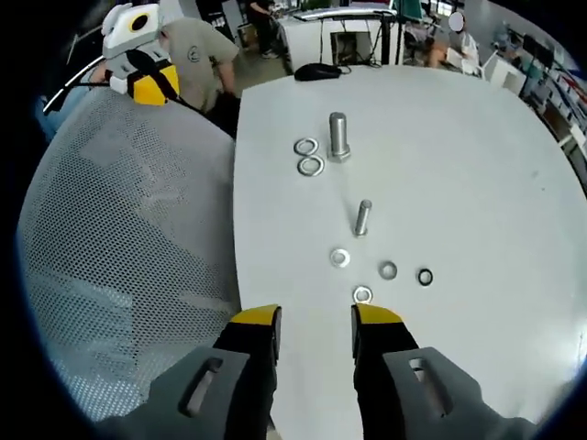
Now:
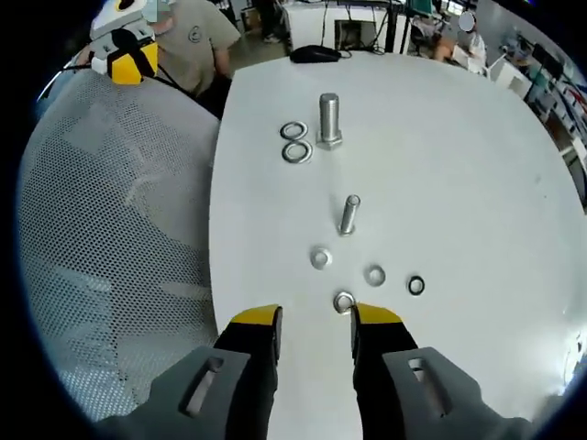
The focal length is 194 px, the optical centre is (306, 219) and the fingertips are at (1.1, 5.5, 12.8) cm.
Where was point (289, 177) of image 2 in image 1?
[304, 189]
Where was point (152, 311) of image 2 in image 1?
[173, 322]
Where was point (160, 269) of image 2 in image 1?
[178, 281]
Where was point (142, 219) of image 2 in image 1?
[159, 234]
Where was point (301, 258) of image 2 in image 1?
[320, 259]
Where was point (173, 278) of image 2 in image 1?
[192, 290]
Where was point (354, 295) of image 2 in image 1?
[370, 289]
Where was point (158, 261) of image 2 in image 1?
[176, 274]
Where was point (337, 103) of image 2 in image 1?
[345, 121]
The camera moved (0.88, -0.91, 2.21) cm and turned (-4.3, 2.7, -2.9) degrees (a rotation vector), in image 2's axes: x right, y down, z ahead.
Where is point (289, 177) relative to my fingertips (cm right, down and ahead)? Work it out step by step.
Same point in image 1: (304, 189)
Lens distortion: small
With the camera's turn undone = (304, 189) rotated by (4.3, -2.7, 2.9) degrees = (297, 174)
Shift in x = 297 − 289 = 8 px, too small to triangulate
Estimated depth ≈ 20.8 cm
Right of the camera = (x − centre x) × depth ÷ focal length = (289 − 306) × 20.8 ÷ 194 = -1.8 cm
Down from the camera = (y − centre y) × depth ÷ focal length = (177 − 219) × 20.8 ÷ 194 = -4.5 cm
Offset = (right, down, depth) − fingertips = (-1.8, -4.5, 20.8) − (1.1, 5.5, 12.8) = (-2.9, -10.0, 8.0) cm
Is that point where the fingertips would close? no
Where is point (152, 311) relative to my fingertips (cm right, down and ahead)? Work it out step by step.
Same point in image 1: (173, 322)
Lens distortion: too large to triangulate
Estimated depth ≈ 13.4 cm
Right of the camera ≈ -15.7 cm
Down from the camera ≈ 9.3 cm
Offset = (right, down, depth) − fingertips = (-15.7, 9.3, 13.4) − (1.1, 5.5, 12.8) = (-16.8, 3.8, 0.6) cm
Is that point where the fingertips would close? no
